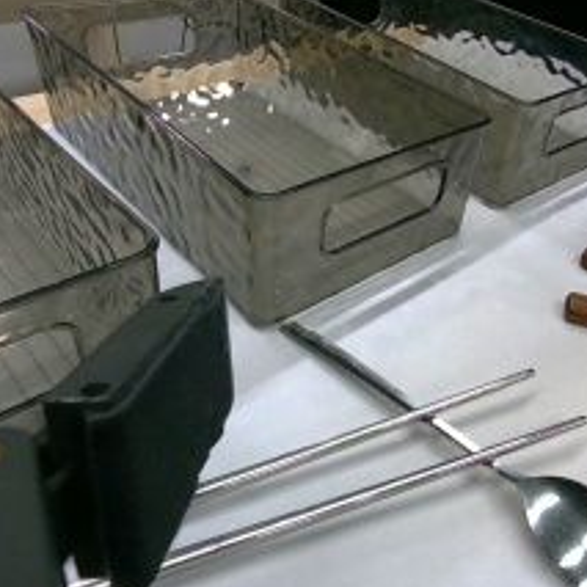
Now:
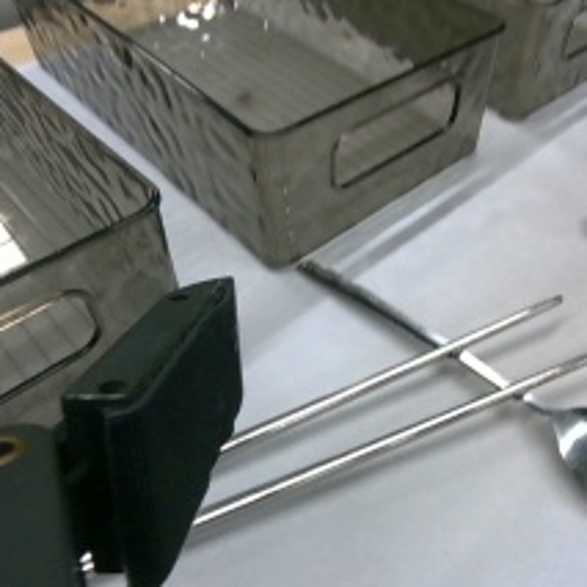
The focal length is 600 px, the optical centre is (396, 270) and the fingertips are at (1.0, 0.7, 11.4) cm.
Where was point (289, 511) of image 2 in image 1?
[252, 564]
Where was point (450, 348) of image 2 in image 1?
[424, 411]
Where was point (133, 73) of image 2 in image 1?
[144, 135]
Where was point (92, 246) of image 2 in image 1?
[86, 283]
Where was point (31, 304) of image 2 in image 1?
[19, 334]
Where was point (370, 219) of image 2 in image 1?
[355, 287]
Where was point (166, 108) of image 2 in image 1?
[171, 169]
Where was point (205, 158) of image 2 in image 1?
[203, 217]
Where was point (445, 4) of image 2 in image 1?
[437, 97]
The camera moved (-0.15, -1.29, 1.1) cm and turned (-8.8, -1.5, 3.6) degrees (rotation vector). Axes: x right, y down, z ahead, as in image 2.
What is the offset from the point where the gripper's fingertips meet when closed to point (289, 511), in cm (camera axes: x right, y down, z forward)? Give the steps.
In image 1: (252, 564)
Lens distortion: small
Without the rotation = (252, 564) rotated by (8.8, 1.5, -3.6) degrees = (291, 463)
Shift in y = 463 - 511 = -48 px
Pixels from centre = 463 - 270 = 193 px
Depth = (focal length × move down - pixels from centre × move ahead) / shift = (600 × (-1.29) - 193 × 1.1) / (-48) = (-774 - 212.3) / (-48) = -986.3 / (-48) = 20.5 cm
Right of the camera = (x - centre x) × depth / focal length = (289 - 396) × 20.5 / 600 = -3.7 cm
Down from the camera = (y - centre y) × depth / focal length = (511 - 270) × 20.5 / 600 = 8.2 cm
From the fingertips = (right, down, depth) - fingertips = (-3.7, 8.2, 20.5) - (1.0, 0.7, 11.4) = (-4.7, 7.5, 9.1) cm
Between the fingers? no
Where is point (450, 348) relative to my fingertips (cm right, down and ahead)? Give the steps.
In image 1: (424, 411)
Lens distortion: small
Without the rotation = (424, 411) rotated by (8.8, 1.5, -3.6) degrees = (445, 314)
Shift in y = 314 - 348 = -34 px
Pixels from centre = 314 - 270 = 44 px
Depth = (focal length × move down - pixels from centre × move ahead) / shift = (600 × (-1.29) - 44 × 1.1) / (-34) = (-774 - 48.4) / (-34) = -822.4 / (-34) = 24.2 cm
Right of the camera = (x - centre x) × depth / focal length = (450 - 396) × 24.2 / 600 = 2.2 cm
Down from the camera = (y - centre y) × depth / focal length = (348 - 270) × 24.2 / 600 = 3.1 cm
From the fingertips = (right, down, depth) - fingertips = (2.2, 3.1, 24.2) - (1.0, 0.7, 11.4) = (1.2, 2.4, 12.8) cm
Between the fingers? no
